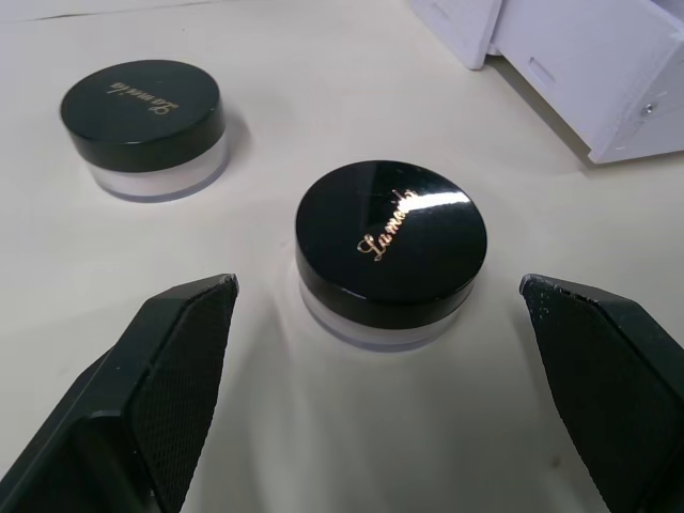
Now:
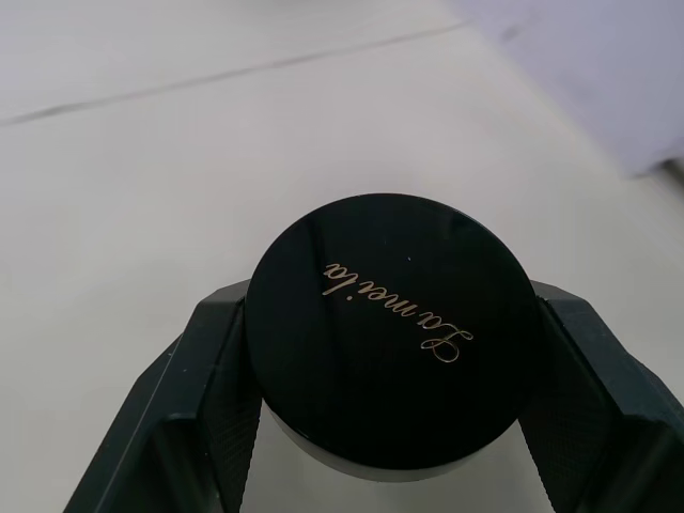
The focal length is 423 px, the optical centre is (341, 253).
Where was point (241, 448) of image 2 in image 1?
on the gripper
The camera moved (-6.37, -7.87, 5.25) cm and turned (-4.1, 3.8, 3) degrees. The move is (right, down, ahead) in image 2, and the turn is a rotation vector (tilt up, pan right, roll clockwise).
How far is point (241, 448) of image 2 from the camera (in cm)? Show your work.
Same point in image 1: it moves with the camera, so can't triangulate
Depth by eye ≈ 7.0 cm
